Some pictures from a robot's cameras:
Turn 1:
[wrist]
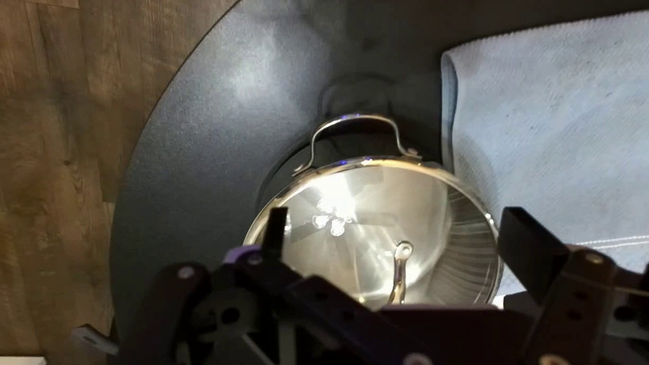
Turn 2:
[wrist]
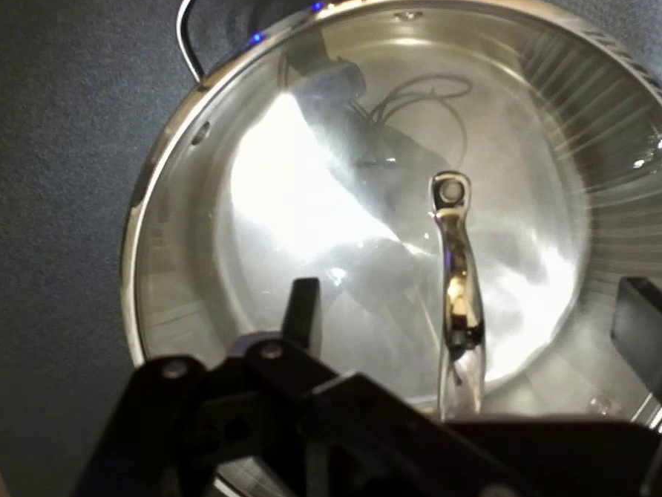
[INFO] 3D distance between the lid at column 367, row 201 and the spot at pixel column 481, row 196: 6.7 cm
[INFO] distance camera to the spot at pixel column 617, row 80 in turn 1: 40.3 cm
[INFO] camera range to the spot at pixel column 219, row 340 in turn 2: 30.6 cm
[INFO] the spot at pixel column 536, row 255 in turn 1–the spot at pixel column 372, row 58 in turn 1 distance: 30.4 cm
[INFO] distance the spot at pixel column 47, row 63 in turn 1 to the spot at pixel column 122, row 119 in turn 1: 26.5 cm
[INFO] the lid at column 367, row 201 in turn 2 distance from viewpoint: 31.6 cm
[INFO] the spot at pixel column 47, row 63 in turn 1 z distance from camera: 120.3 cm
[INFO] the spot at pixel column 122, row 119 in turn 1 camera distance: 126.3 cm
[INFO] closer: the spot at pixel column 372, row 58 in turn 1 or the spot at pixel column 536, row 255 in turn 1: the spot at pixel column 536, row 255 in turn 1
